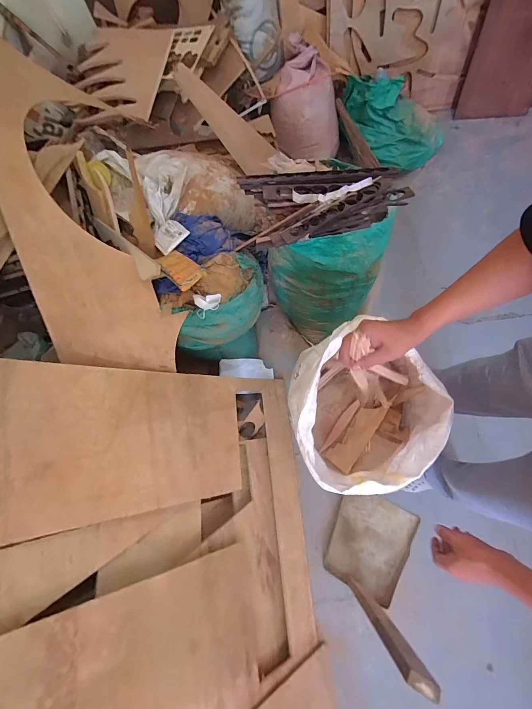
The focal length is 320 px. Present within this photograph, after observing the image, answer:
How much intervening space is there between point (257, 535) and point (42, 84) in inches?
71.19

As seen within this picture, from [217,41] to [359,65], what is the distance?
0.797 metres

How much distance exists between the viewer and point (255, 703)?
36.89 inches

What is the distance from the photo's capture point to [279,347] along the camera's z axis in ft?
4.513

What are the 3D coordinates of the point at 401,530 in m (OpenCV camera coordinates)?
(0.494, 0.607, 1.161)

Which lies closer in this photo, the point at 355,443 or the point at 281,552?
the point at 355,443

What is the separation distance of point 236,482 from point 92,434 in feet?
1.513

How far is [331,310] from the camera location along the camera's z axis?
117.7 centimetres

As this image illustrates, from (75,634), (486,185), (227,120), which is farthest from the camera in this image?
(486,185)

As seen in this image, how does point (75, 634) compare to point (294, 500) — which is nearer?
point (75, 634)

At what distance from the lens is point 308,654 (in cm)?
107.8

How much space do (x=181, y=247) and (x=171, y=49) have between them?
3.700 feet

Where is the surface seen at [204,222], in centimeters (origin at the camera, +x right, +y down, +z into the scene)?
(-19.6, -45.6, 103.0)

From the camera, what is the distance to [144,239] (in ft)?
3.466

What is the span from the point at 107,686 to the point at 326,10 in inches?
98.08

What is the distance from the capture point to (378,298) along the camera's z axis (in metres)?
1.679

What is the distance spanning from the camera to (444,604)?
108.4 centimetres

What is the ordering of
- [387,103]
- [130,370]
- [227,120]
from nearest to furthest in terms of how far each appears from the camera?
[130,370], [227,120], [387,103]

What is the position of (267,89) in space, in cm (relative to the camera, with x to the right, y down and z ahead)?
(1.5, -128.7, 137.1)

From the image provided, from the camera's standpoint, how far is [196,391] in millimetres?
1087

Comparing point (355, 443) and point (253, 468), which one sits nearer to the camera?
point (355, 443)

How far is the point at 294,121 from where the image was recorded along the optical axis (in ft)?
4.544

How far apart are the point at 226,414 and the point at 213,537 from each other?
0.354m
